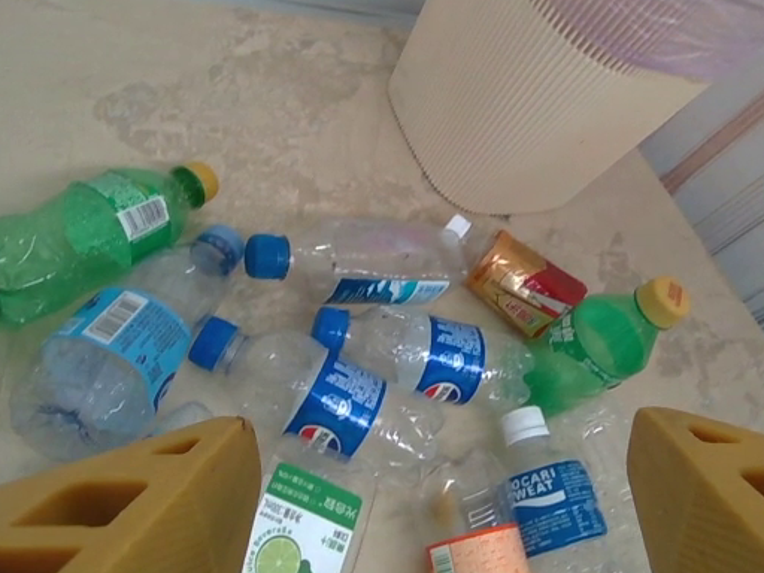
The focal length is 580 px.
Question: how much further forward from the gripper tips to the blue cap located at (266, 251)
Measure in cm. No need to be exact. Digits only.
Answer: 27

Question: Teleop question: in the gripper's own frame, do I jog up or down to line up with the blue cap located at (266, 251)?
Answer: down

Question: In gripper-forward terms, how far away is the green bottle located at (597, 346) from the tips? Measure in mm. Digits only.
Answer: 246

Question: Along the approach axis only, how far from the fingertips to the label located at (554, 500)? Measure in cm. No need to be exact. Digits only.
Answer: 18

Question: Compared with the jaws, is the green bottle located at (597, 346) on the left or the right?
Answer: right

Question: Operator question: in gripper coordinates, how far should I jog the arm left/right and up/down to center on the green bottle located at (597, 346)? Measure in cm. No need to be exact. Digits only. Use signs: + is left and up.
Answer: [-11, -17]

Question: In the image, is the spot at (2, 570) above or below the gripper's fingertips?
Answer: below

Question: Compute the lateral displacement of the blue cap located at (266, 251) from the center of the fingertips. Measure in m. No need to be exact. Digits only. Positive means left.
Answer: 0.11

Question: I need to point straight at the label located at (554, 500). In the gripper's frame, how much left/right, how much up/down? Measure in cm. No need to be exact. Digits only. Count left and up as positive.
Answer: [-7, -24]

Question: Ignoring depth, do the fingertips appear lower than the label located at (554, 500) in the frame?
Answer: no

